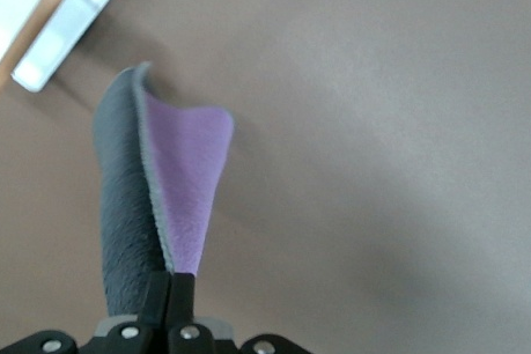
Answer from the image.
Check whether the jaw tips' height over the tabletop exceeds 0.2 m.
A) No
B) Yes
B) Yes
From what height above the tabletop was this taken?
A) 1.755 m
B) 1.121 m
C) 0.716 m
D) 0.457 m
D) 0.457 m
